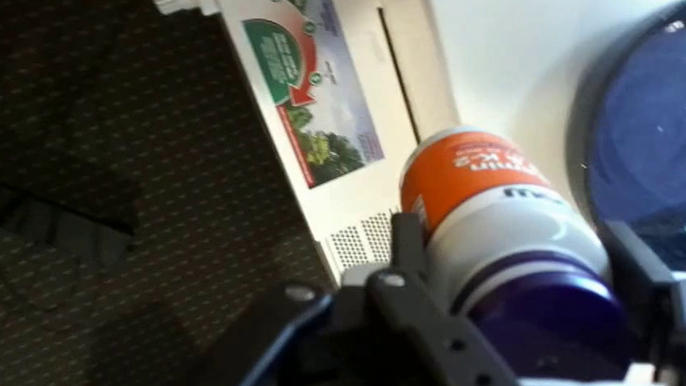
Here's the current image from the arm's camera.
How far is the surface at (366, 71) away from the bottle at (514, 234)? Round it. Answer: Approx. 16 in.
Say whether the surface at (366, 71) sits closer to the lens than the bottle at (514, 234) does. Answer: No.
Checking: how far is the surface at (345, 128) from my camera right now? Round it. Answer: Approx. 21 in.
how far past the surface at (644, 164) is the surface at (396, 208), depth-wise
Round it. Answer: Approx. 8 in.
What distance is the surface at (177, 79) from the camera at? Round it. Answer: Approx. 43 in.
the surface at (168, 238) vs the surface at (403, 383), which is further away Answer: The surface at (168, 238).
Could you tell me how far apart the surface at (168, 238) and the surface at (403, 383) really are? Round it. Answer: Approx. 45 in.
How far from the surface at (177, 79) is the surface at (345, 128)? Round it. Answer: Approx. 25 in.
